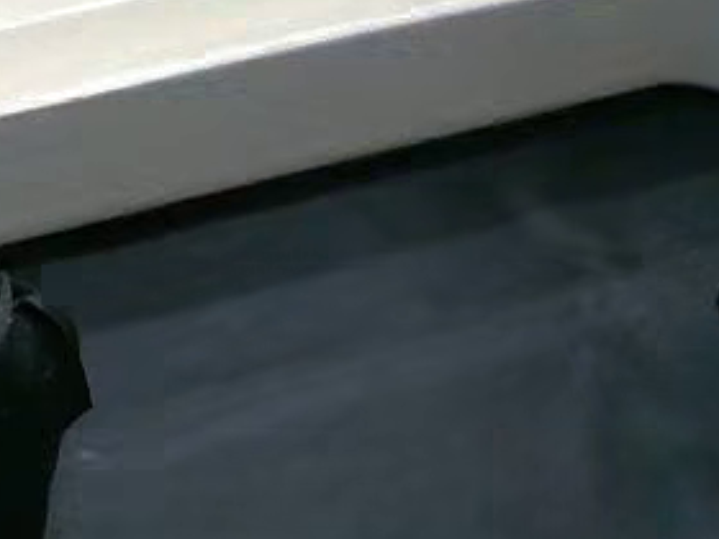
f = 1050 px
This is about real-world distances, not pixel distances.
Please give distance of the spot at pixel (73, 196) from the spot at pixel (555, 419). approximately 11.1 cm
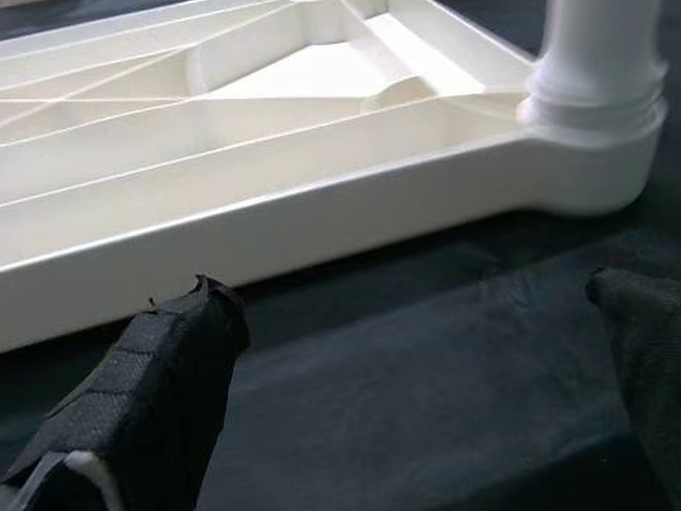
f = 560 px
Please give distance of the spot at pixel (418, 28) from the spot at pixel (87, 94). approximately 20.5 cm
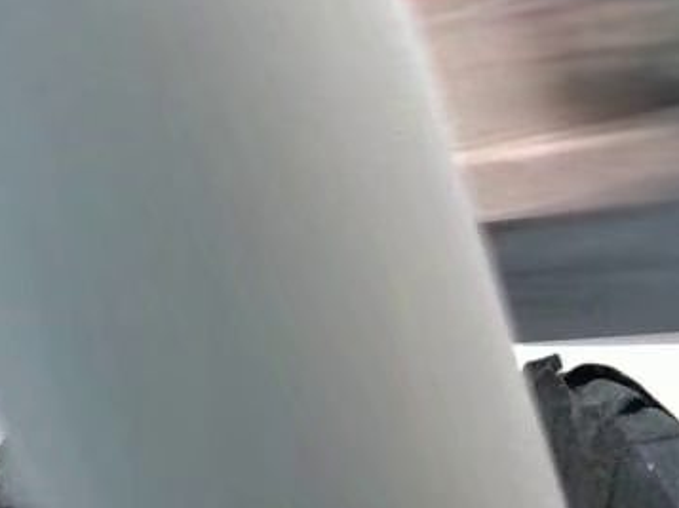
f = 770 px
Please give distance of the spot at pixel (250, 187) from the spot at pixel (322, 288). approximately 0.9 cm
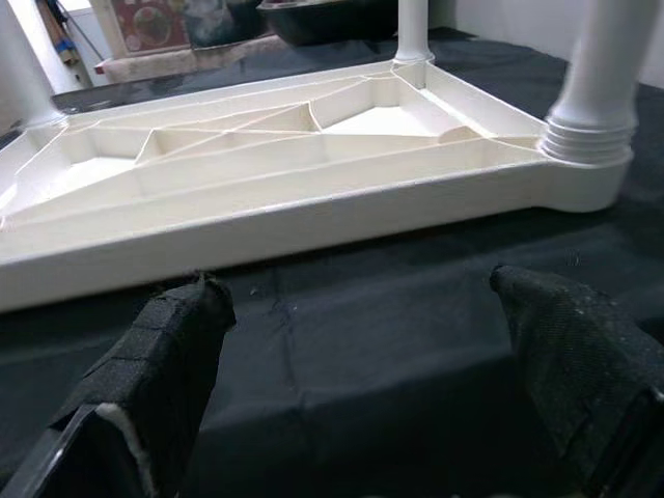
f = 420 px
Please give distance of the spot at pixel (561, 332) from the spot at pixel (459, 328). approximately 10.6 cm
